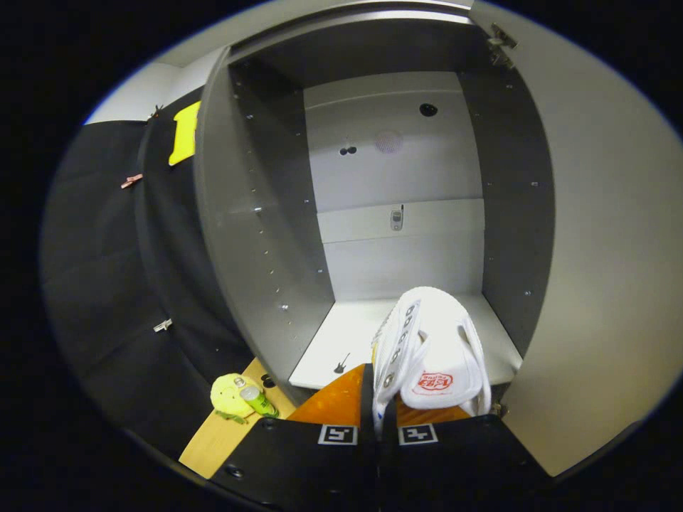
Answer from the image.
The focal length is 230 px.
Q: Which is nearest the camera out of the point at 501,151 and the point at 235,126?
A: The point at 235,126.
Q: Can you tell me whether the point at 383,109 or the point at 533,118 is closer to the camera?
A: The point at 533,118.
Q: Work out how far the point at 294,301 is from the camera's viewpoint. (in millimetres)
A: 361 mm.
